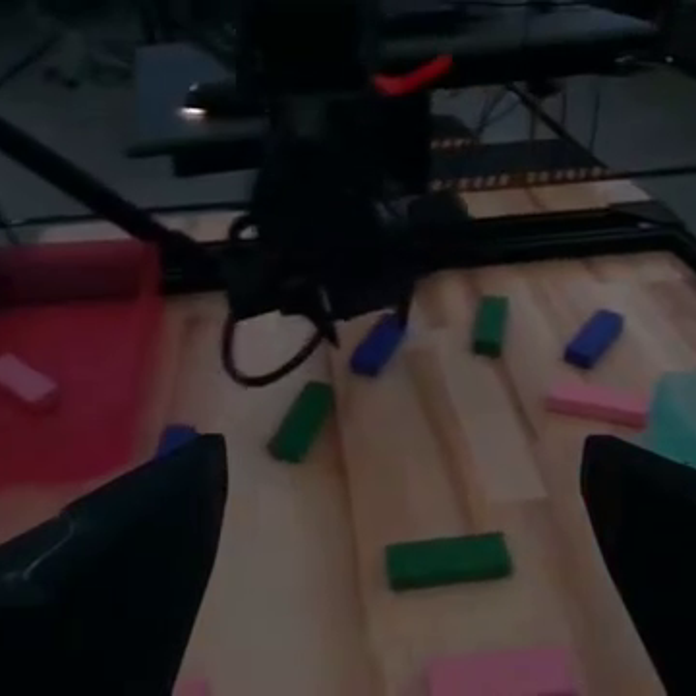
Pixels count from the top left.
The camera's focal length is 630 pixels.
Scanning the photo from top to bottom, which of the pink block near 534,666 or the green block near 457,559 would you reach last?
the pink block
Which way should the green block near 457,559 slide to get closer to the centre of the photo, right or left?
left
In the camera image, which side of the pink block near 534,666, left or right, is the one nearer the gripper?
left
